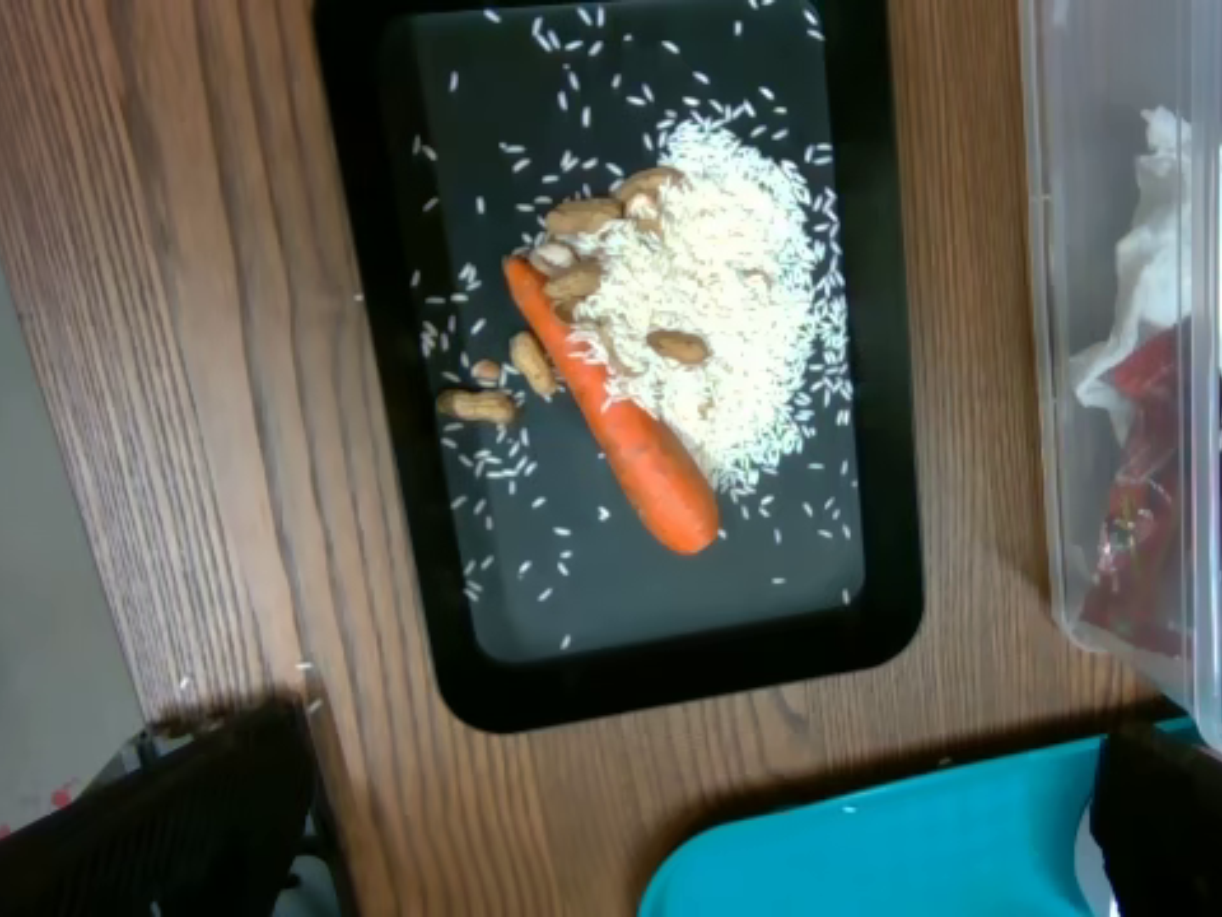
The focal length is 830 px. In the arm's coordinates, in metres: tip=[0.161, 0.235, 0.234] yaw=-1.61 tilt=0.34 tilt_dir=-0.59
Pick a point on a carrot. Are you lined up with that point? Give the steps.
Carrot: at (665, 487)
Spot straight below the gripper: (593, 449)
Offset right in the image ~ 0.025 m
Offset up in the image ~ -0.012 m
Image right, in the arm's axes = (cos(yaw), sin(yaw)) = (cos(-1.61), sin(-1.61)) = (-0.039, -0.999)
Image up, in the arm's axes = (-sin(yaw), cos(yaw)) = (0.999, -0.039)
Move = offset right * image right + offset up * image up = 0.025 * (-0.039, -0.999) + (-0.012) * (0.999, -0.039) = (-0.013, -0.025) m
Goal = tip + move = (0.161, 0.235) + (-0.013, -0.025) = (0.148, 0.210) m
Length of the move = sqrt((-0.013)**2 + (-0.025)**2) = 0.028 m
Lined up (within 0.02 m)? 0.028 >= 0.02, so no
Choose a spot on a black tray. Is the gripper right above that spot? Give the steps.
Black tray: at (660, 627)
Spot straight below the gripper: (593, 449)
Offset right in the image ~ 0.027 m
Offset up in the image ~ -0.076 m
Image right, in the arm's axes = (cos(yaw), sin(yaw)) = (cos(-1.61), sin(-1.61)) = (-0.039, -0.999)
Image up, in the arm's axes = (-sin(yaw), cos(yaw)) = (0.999, -0.039)
Move = offset right * image right + offset up * image up = 0.027 * (-0.039, -0.999) + (-0.076) * (0.999, -0.039) = (-0.077, -0.024) m
Goal = tip + move = (0.161, 0.235) + (-0.077, -0.024) = (0.084, 0.211) m
Length of the move = sqrt((-0.077)**2 + (-0.024)**2) = 0.081 m
Lined up (within 0.02 m)? 0.081 >= 0.02, so no
